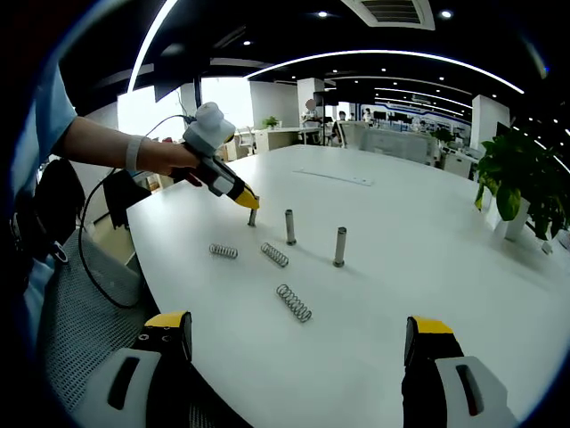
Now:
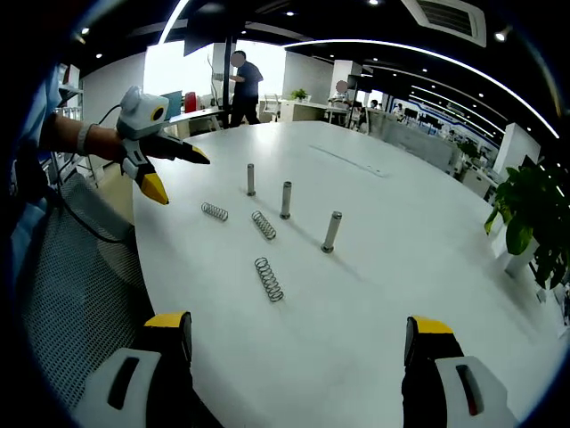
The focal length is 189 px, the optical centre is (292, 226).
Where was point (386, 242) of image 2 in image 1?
[389, 243]
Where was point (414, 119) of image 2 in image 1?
[384, 121]
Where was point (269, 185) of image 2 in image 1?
[267, 216]
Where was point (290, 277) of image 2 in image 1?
[312, 296]
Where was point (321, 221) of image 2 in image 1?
[326, 239]
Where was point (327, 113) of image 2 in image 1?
[300, 135]
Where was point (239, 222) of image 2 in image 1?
[249, 256]
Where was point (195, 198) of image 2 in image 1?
[200, 241]
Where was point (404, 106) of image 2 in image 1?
[372, 110]
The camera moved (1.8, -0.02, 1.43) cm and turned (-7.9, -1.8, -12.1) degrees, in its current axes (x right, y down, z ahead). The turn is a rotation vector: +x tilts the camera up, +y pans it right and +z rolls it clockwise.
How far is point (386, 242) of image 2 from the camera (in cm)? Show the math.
Same point in image 1: (389, 243)
Lens distortion: too large to triangulate
Estimated depth ≈ 27.3 cm
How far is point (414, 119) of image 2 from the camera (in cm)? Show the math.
Same point in image 1: (384, 121)
Lens distortion: too large to triangulate
Estimated depth ≈ 385.5 cm
